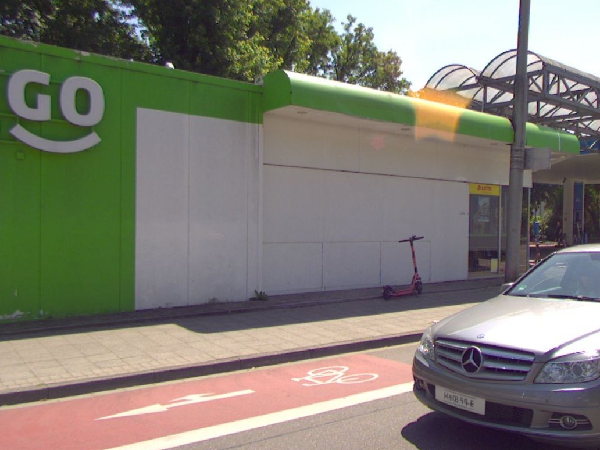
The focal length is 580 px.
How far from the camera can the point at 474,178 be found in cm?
1430

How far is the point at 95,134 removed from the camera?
8.79m

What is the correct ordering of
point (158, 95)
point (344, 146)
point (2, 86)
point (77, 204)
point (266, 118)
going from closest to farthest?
point (2, 86), point (77, 204), point (158, 95), point (266, 118), point (344, 146)

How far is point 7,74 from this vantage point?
8254 mm

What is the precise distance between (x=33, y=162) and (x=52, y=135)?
18.0 inches

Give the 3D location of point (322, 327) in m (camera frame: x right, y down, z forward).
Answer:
(0.34, 1.45, 8.48)

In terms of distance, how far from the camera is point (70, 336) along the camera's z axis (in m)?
7.58

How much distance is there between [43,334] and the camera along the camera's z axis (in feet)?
25.6

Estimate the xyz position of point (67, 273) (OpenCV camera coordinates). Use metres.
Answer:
(-3.34, 0.68, 8.73)

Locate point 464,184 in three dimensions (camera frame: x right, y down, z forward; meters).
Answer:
(4.13, -0.98, 14.12)

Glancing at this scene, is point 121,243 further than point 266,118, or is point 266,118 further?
point 266,118

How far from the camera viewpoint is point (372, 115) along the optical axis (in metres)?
10.8

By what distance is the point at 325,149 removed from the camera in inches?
456

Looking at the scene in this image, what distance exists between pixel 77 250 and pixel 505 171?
10.8m

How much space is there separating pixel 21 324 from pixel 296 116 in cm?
578

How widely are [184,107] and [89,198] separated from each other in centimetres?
208

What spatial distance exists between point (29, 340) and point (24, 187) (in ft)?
7.15

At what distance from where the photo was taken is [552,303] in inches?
172

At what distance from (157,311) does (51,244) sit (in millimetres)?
1776

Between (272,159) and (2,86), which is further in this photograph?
(272,159)

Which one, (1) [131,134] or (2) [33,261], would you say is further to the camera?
(1) [131,134]

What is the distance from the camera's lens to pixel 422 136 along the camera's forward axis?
1314 centimetres

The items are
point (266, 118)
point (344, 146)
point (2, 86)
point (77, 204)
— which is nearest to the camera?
point (2, 86)
